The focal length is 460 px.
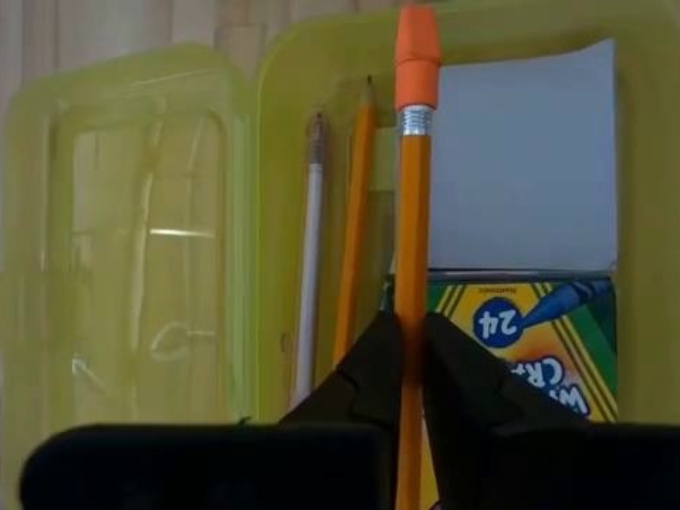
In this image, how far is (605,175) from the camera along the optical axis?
0.494ft

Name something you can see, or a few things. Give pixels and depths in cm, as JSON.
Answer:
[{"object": "orange pencil", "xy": [409, 213], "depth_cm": 9.6}, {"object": "crayon box", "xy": [537, 354], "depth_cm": 14.0}, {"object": "open yellow-green case", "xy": [652, 213], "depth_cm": 15.6}, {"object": "pale thin pencil", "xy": [311, 243], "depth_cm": 18.1}]

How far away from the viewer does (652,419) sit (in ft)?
0.506

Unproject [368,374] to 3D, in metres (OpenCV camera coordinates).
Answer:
(0.005, 0.019, 0.073)

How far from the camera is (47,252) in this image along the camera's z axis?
0.243 m

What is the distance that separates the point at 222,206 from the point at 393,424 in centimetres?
16.7

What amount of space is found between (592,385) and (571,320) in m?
0.021

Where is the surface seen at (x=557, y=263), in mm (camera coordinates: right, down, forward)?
(75, 3, 154)

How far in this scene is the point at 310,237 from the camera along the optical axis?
0.182 m

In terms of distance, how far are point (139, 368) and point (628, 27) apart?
0.249m

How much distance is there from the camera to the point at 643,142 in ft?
0.515

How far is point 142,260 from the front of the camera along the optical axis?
0.731 feet

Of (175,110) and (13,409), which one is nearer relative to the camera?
(175,110)

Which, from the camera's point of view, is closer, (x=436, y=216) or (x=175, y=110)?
(x=436, y=216)

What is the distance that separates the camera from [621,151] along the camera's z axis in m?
0.160

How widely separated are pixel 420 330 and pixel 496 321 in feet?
0.196

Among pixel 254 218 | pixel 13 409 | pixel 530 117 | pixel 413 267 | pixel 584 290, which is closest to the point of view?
pixel 413 267

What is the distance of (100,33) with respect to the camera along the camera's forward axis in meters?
0.234
